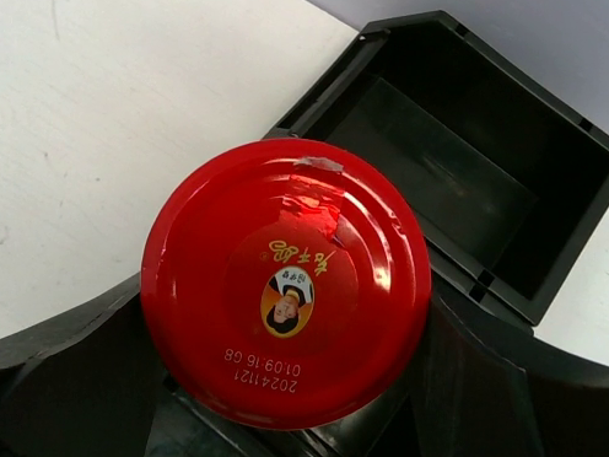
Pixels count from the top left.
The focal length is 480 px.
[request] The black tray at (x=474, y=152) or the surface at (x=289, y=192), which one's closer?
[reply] The surface at (x=289, y=192).
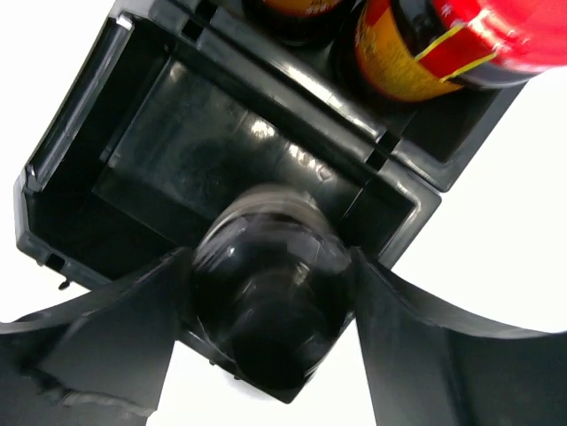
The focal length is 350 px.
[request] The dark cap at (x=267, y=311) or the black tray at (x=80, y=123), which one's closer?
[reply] The dark cap.
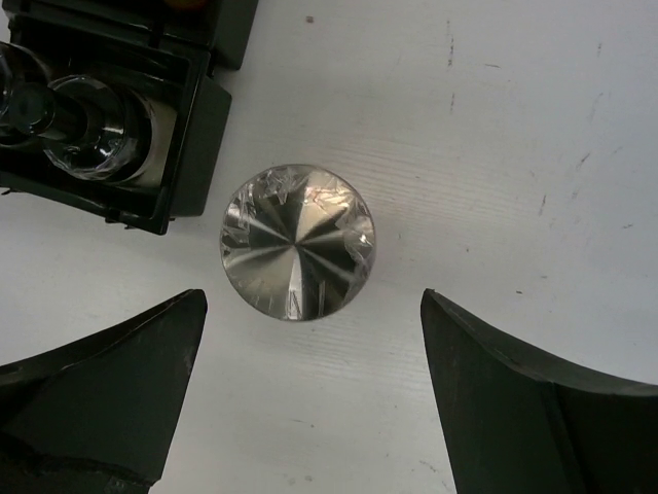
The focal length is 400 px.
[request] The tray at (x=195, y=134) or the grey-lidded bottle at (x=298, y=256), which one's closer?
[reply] The grey-lidded bottle.
